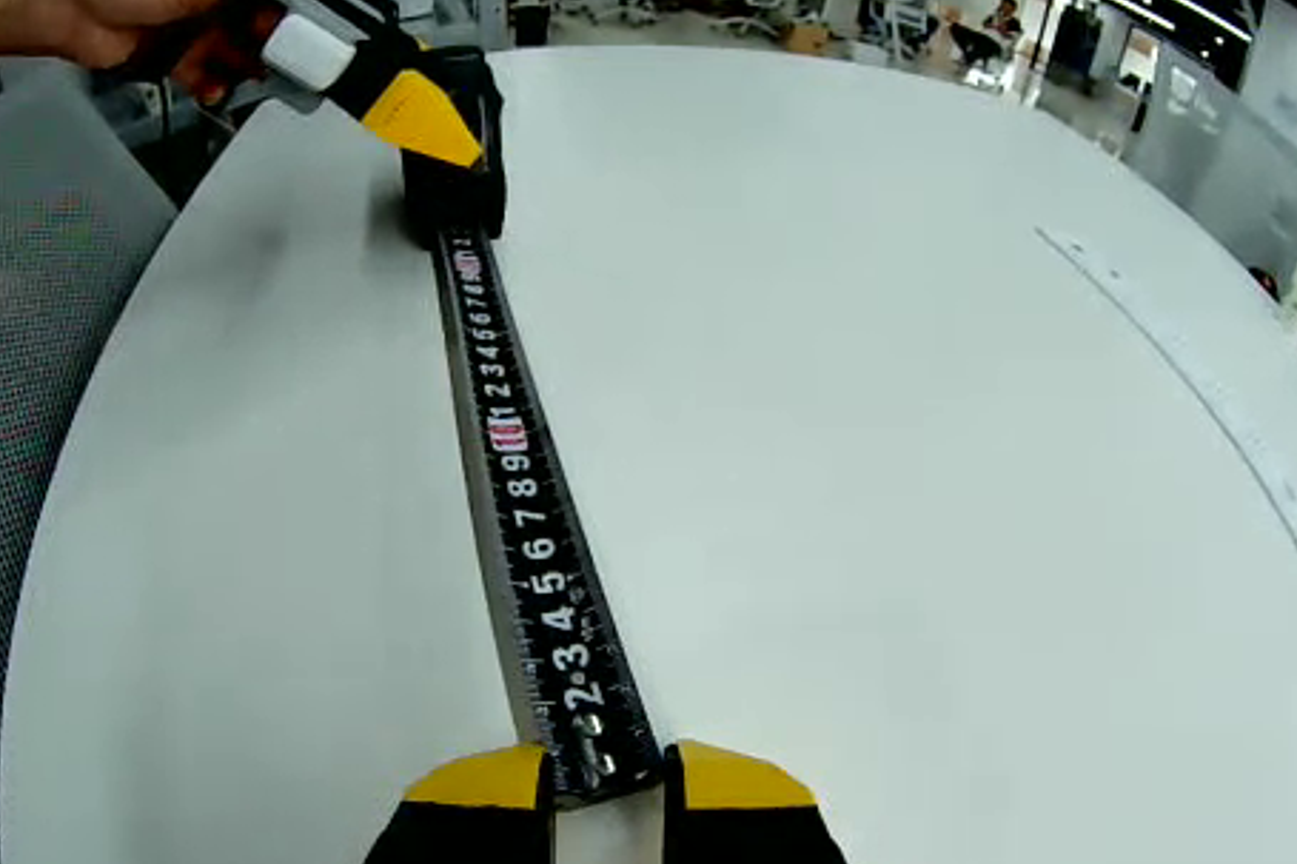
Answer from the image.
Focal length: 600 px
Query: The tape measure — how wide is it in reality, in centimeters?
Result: 2.6
